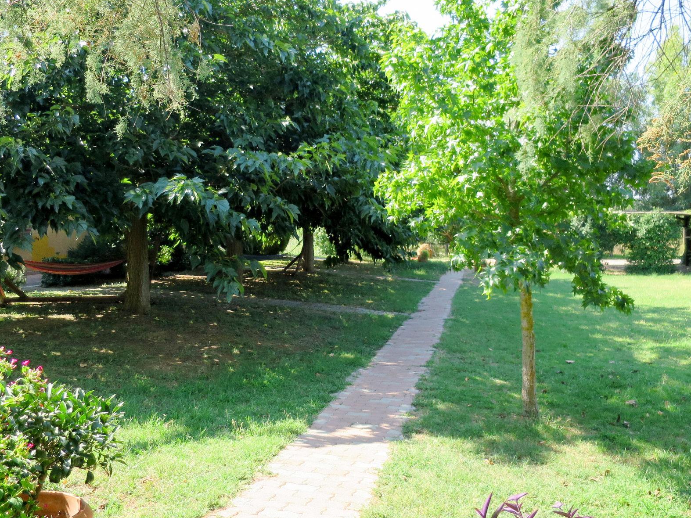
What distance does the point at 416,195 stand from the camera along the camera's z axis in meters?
5.24

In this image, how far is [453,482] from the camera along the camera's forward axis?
4008 mm

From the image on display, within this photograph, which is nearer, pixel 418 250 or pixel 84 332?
pixel 84 332

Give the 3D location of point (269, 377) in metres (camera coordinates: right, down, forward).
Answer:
(-0.87, 1.35, 6.70)

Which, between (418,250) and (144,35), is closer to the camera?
(144,35)

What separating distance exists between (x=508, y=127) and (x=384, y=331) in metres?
5.62

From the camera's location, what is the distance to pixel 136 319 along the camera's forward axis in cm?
872

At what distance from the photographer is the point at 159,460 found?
4163 mm

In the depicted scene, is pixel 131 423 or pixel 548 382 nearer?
pixel 131 423

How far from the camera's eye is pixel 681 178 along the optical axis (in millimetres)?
4637

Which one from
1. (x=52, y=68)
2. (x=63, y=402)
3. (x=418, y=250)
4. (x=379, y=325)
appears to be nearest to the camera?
(x=63, y=402)

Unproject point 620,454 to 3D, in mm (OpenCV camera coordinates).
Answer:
(2150, 1528, 4764)

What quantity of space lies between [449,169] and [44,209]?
4.06m

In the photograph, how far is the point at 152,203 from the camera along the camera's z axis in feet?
19.5

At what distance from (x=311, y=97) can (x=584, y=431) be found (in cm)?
550

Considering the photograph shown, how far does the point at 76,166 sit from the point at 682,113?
5.54m

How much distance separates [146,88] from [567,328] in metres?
8.94

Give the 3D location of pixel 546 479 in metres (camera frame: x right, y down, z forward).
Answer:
(1.38, 1.52, 4.16)

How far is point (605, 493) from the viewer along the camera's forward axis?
3993 mm

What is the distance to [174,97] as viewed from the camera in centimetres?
377

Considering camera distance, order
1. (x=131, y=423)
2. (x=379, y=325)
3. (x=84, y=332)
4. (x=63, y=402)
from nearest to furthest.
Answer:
(x=63, y=402)
(x=131, y=423)
(x=84, y=332)
(x=379, y=325)

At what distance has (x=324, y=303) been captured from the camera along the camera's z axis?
12.4 metres

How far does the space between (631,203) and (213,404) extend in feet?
13.6
